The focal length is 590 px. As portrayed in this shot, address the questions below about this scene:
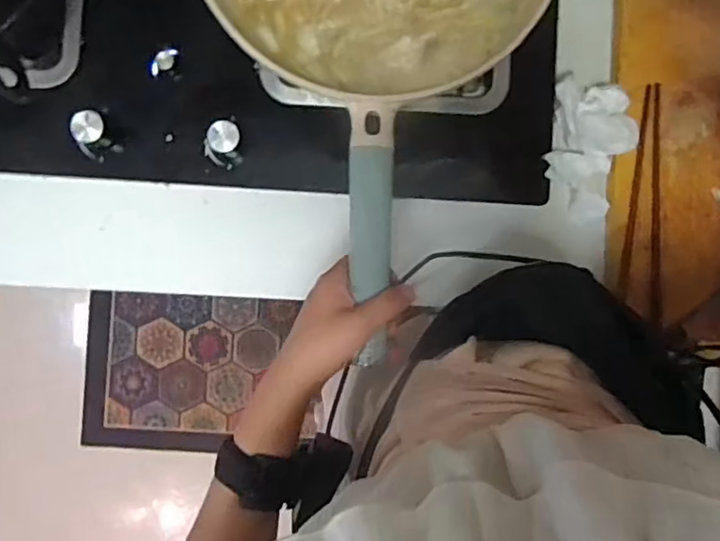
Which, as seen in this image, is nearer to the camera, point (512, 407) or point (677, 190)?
point (512, 407)

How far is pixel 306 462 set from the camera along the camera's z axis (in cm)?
44.3

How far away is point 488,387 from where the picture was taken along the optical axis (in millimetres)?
431

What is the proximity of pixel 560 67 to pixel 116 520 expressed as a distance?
2.122m

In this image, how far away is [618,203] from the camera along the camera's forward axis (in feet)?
1.975

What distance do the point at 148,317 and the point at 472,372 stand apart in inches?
43.71

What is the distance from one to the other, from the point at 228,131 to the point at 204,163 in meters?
0.053

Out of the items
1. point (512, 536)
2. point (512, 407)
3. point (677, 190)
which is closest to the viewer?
point (512, 536)

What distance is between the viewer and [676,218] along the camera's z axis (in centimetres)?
59.3

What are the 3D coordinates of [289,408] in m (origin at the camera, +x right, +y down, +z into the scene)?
(-0.049, 0.095, 0.414)

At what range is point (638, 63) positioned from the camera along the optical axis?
591 mm

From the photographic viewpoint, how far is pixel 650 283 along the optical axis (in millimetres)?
597

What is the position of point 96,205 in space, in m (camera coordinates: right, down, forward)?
(-0.269, -0.067, 0.621)

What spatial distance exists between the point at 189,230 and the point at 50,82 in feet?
0.668

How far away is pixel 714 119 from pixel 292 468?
53.3cm

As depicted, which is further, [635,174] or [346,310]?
[635,174]

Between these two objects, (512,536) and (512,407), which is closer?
(512,536)

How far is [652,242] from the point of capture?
59.5 centimetres

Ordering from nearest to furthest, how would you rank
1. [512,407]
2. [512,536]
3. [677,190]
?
[512,536] → [512,407] → [677,190]

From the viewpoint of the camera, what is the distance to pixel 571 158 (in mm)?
600

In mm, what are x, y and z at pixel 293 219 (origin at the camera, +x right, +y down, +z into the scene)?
(-67, -52, 605)

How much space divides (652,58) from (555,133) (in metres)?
0.119

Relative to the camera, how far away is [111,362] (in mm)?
1402
